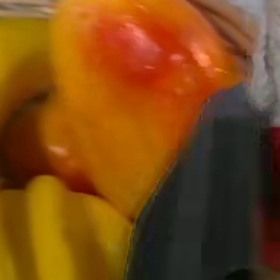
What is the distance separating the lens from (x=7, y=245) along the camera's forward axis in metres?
0.153

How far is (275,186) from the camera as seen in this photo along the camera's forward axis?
80mm

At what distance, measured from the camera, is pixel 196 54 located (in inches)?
6.44

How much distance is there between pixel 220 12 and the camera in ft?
0.641

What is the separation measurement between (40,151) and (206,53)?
0.180ft

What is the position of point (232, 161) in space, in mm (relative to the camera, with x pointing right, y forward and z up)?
(11, 69, -3)

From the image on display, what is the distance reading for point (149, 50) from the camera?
0.532 ft

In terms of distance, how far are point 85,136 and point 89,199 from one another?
1.8cm

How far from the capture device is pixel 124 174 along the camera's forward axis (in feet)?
0.536

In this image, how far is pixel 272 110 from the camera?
0.076 m

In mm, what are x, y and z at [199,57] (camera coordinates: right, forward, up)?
(17, 163, 23)

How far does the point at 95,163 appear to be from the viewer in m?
0.169

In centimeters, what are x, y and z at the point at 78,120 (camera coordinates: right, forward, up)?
(-1.7, 16.8, 0.6)

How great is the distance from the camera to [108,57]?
0.162m
